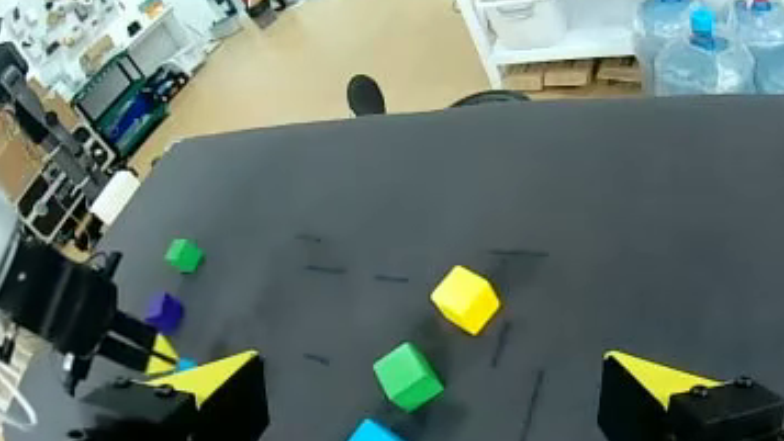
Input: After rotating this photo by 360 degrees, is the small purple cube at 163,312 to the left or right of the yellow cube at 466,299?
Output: left
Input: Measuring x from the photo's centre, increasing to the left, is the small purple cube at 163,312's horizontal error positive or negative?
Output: positive
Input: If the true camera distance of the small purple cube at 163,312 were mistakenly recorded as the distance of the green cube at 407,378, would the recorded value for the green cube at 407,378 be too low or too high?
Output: too high
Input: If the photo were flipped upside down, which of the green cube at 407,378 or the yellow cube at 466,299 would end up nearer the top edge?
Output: the green cube
